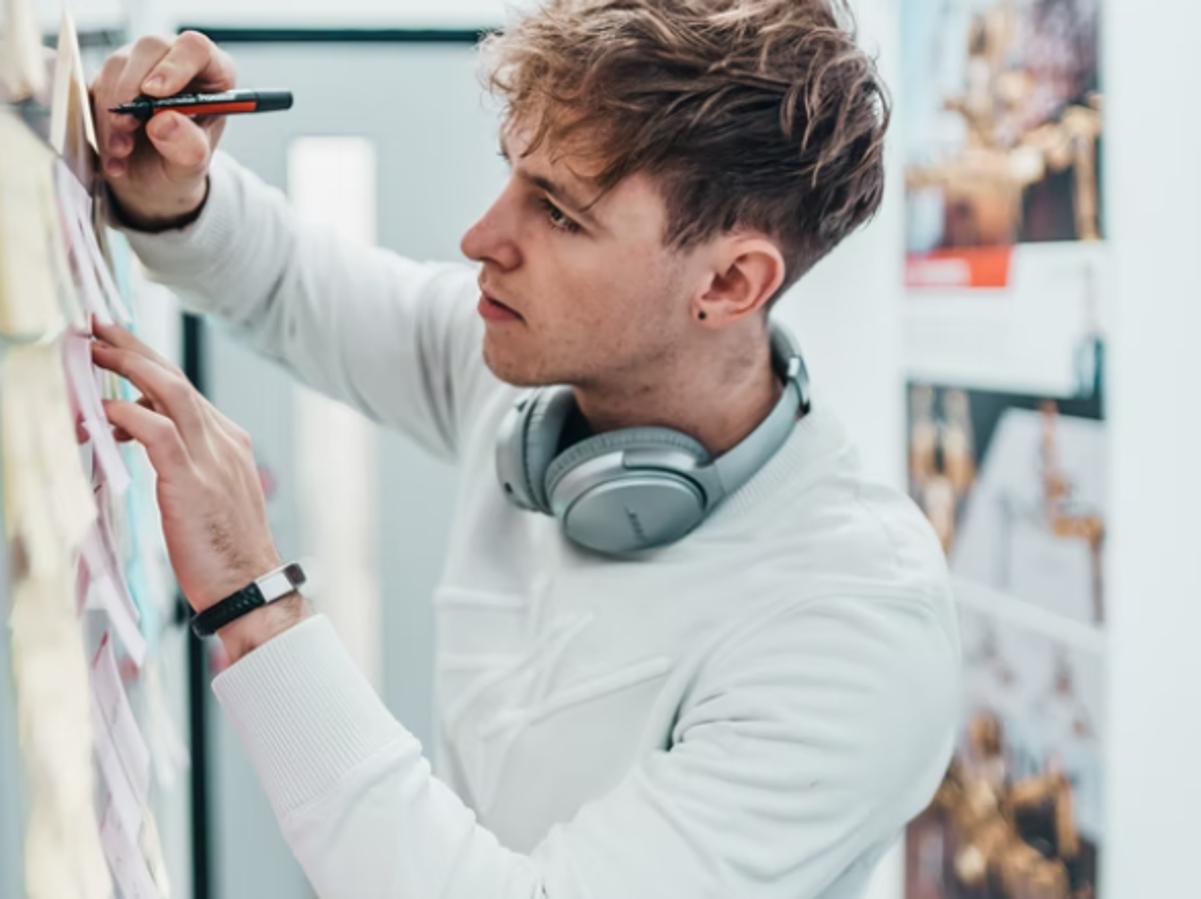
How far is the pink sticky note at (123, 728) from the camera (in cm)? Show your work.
Edges: (93, 652), (143, 803)
Real span ≈ 7.3 cm
Span in the image = √((143 − 93)² + (803 − 652)²) = 159 px
Focal length ≈ 1310 px
Depth = focal length × real span / span in the image = 1310 × 7.3 / 159 = 60.1 cm
